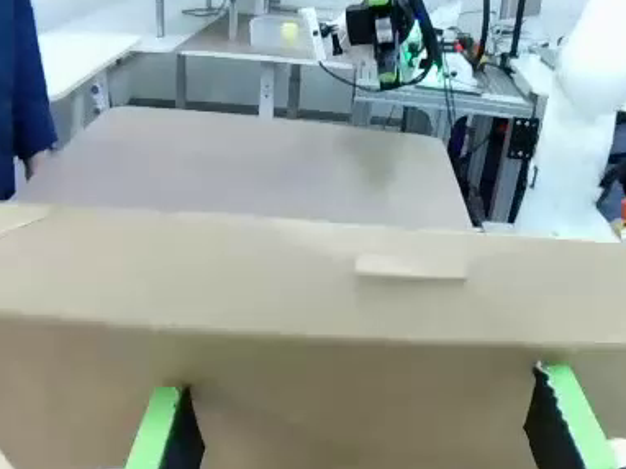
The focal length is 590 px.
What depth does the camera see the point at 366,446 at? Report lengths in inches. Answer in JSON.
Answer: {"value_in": 5.4}
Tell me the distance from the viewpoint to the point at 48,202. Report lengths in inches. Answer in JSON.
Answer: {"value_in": 27.6}
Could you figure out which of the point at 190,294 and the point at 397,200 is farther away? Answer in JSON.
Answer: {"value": "point at 397,200"}
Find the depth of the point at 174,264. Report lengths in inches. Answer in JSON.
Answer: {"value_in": 4.8}
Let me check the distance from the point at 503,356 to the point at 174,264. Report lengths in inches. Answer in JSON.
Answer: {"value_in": 2.8}
